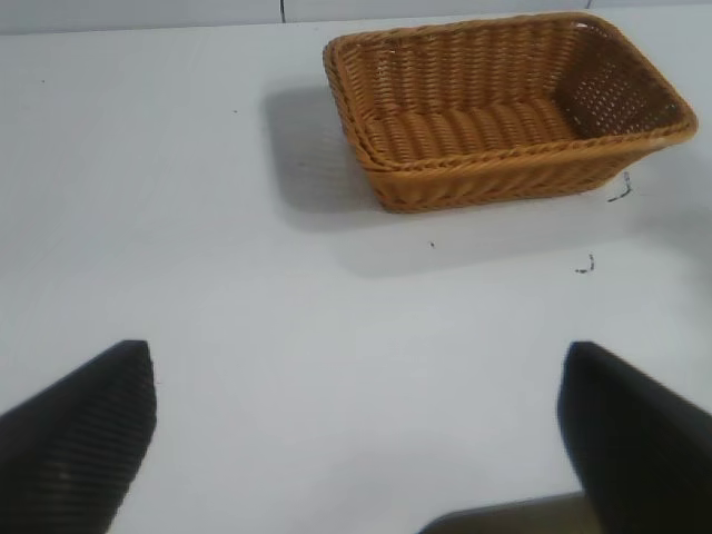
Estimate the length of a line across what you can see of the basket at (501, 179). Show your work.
Real size ~ 25.6 cm
Edge pixels: (343, 128), (675, 89)
Size in pixels = sqrt((675 - 343)**2 + (128 - 89)**2) = 334 px
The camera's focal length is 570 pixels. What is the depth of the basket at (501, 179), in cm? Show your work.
Distance from the camera = focal length * real size / size in pixels = 570 * 25.6 / 334 = 43.7 cm
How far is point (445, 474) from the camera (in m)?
0.337
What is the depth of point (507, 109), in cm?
53.6
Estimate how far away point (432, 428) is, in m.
0.353
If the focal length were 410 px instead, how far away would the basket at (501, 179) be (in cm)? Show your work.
Distance from the camera = focal length * real size / size in pixels = 410 * 25.6 / 334 = 31.4 cm
